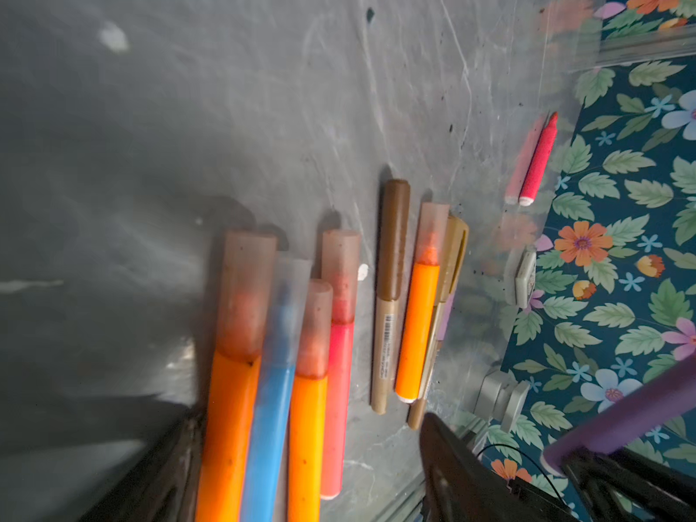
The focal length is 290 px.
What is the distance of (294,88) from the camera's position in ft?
0.298

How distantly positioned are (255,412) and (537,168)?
1.329ft

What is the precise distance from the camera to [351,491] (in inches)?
7.68

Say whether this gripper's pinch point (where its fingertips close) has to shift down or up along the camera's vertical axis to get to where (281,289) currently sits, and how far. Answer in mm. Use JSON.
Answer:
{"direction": "up", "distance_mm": 42}

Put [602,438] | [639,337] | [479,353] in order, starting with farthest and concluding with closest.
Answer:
[639,337] → [479,353] → [602,438]

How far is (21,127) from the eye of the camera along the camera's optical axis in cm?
4.7

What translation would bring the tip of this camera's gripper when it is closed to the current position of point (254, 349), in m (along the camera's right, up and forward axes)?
(-0.019, 0.025, -0.005)

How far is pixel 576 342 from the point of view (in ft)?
2.193

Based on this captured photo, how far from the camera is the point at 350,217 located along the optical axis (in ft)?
0.416

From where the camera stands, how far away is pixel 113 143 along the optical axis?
58mm

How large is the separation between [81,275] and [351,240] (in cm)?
8.5

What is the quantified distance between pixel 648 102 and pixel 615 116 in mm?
46

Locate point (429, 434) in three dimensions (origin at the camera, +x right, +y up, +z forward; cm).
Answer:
(2.4, -4.8, 9.0)

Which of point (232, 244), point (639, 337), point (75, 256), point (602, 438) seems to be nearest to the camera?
point (75, 256)

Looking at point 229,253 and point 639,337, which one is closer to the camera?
point 229,253

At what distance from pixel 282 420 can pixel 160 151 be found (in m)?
0.092

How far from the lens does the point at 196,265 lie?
0.078 m

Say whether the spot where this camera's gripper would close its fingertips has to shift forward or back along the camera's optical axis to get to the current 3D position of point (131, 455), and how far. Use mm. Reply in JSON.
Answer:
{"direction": "back", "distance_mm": 19}

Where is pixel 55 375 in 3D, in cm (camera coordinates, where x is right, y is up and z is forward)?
(-6.6, -2.4, 5.8)

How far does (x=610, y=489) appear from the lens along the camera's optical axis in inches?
7.25

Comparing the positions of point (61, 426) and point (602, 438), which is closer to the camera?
point (61, 426)

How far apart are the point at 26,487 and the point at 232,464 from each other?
0.163ft

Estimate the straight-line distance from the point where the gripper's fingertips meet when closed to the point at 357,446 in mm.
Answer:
111

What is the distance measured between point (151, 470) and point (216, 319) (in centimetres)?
3.8

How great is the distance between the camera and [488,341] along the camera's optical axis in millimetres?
434

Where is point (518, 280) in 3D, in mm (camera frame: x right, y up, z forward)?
(264, -29, 494)

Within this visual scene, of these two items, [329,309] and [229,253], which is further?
[329,309]
